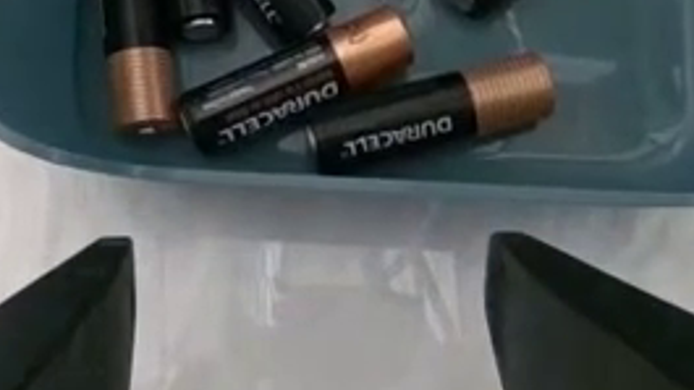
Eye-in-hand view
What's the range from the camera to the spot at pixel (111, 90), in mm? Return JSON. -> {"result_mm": 177}
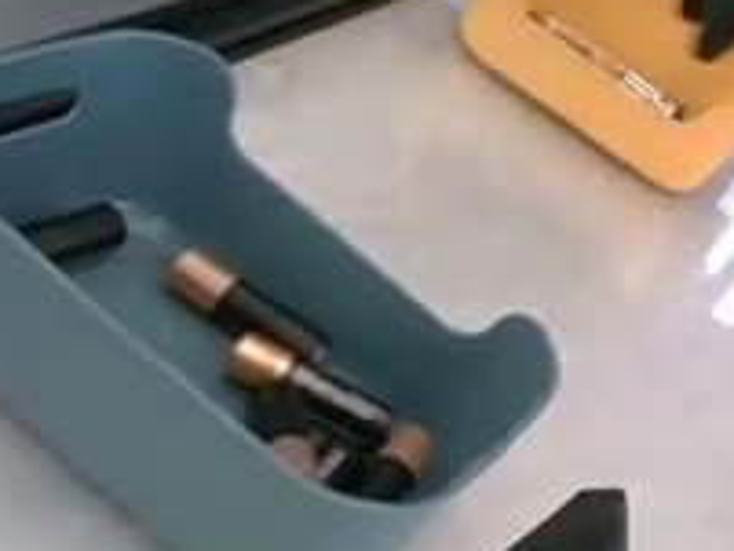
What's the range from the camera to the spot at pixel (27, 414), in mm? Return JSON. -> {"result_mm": 306}
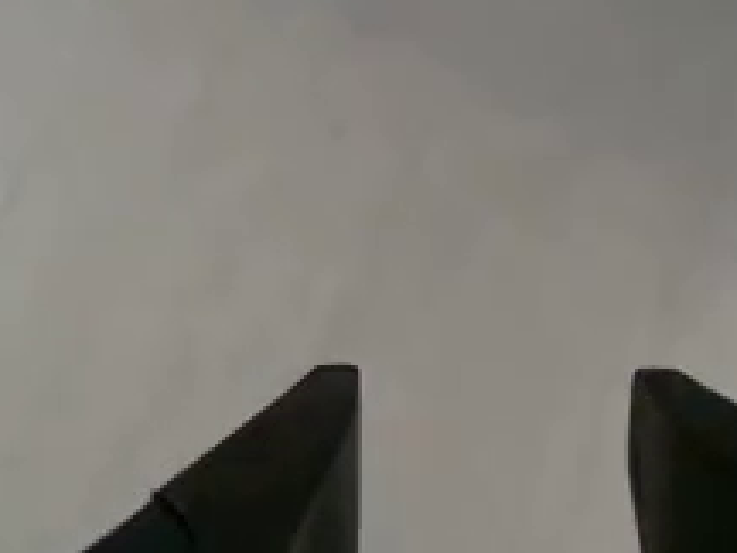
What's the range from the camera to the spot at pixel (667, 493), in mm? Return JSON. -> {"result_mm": 91}
